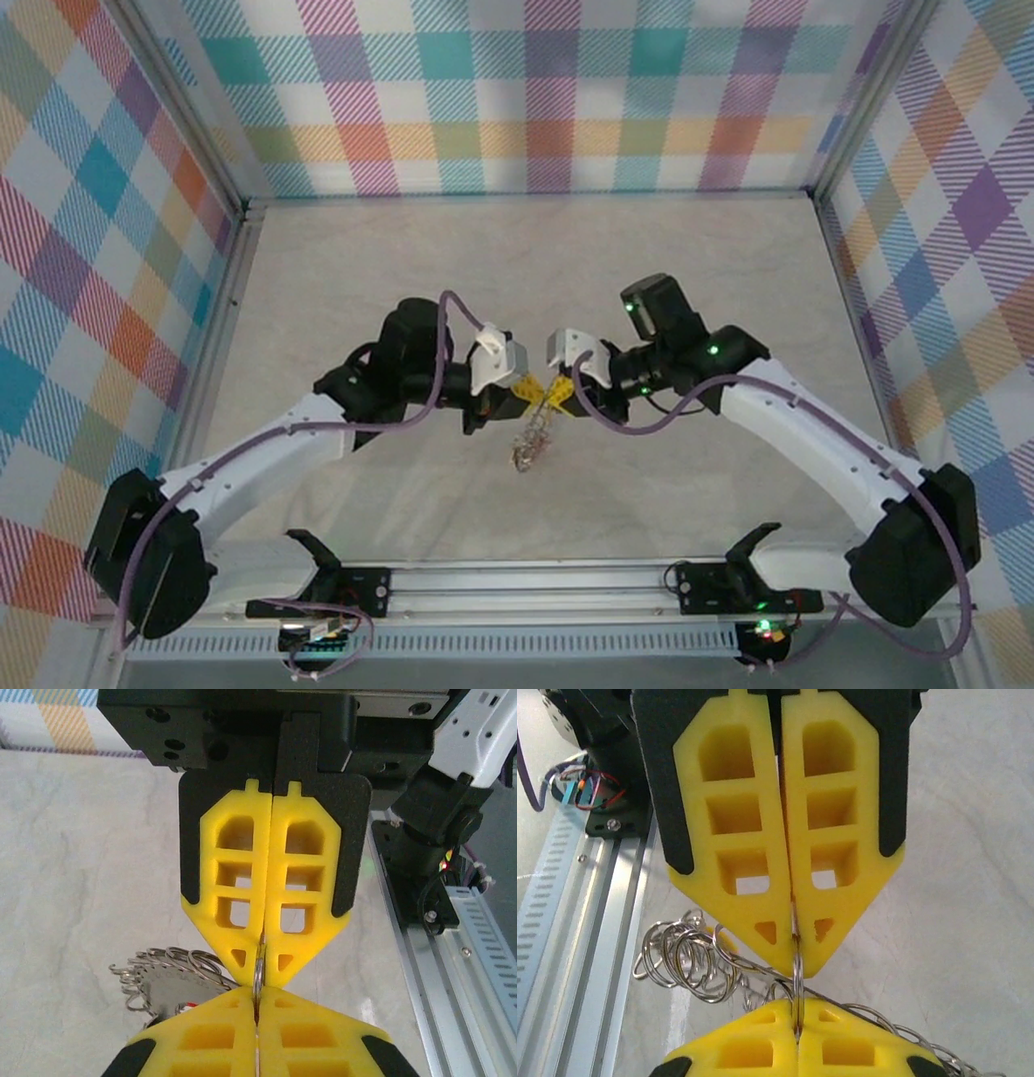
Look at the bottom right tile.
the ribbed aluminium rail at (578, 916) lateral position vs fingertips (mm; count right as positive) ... -215
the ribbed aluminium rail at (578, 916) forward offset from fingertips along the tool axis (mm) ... 223
